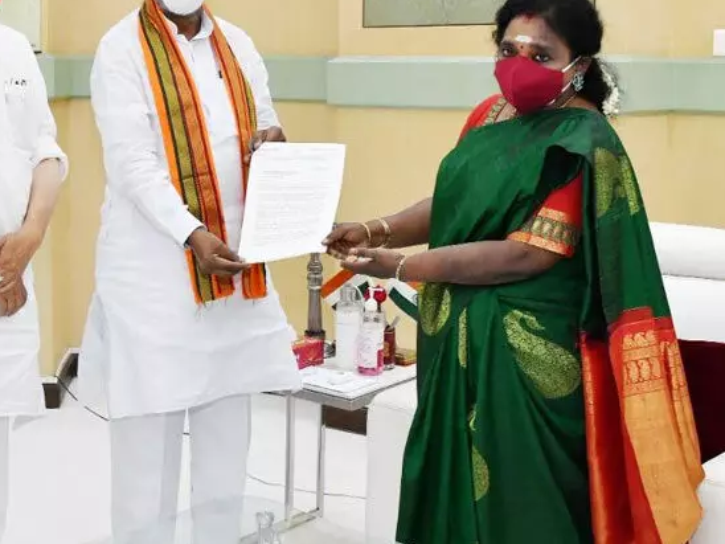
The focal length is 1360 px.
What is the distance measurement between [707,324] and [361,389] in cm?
86

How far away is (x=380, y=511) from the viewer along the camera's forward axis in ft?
9.83

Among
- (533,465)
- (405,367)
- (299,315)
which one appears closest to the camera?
(533,465)

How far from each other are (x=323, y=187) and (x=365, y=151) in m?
1.91

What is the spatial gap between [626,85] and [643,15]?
23cm

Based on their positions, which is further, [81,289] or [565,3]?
[81,289]

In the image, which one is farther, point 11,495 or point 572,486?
point 11,495

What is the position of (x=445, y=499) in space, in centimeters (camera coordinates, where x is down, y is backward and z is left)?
(43, -258, -16)

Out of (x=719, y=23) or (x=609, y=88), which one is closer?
(x=609, y=88)

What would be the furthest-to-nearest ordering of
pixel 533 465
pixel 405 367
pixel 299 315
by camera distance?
1. pixel 299 315
2. pixel 405 367
3. pixel 533 465

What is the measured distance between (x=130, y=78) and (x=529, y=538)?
1292 mm

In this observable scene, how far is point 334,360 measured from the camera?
368 cm

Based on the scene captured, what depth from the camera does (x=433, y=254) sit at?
2.46m

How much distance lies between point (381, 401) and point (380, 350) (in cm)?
63

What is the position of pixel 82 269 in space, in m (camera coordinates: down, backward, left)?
(-0.01, -5.23, 1.09)

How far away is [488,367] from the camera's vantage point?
8.21 ft

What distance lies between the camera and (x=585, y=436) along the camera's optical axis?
252cm

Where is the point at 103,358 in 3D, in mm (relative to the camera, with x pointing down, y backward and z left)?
(196, -3072, 591)

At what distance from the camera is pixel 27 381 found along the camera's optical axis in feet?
9.24

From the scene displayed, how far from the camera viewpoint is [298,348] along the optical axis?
3639 millimetres

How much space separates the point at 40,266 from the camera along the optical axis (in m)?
5.06

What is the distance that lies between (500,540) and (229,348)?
851mm

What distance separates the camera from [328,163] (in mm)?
2909
